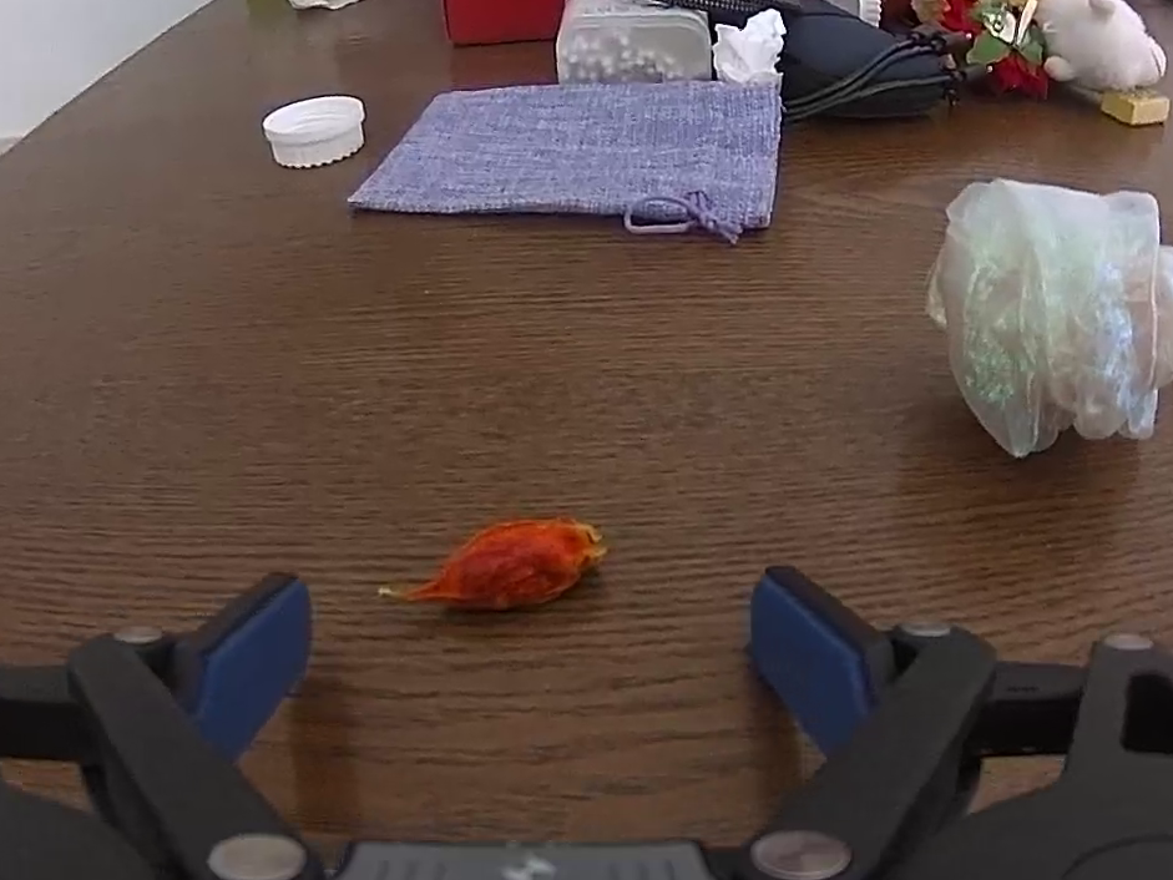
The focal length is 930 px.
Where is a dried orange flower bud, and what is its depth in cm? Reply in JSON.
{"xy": [511, 562], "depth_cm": 16.7}
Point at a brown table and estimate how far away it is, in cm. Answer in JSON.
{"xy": [168, 398], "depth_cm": 23.7}
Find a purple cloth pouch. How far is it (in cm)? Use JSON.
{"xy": [580, 148], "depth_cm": 33.6}
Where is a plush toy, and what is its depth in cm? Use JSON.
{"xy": [1041, 18], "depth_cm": 38.1}
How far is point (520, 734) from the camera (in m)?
0.149
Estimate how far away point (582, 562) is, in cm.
17.1
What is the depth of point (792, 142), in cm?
34.4
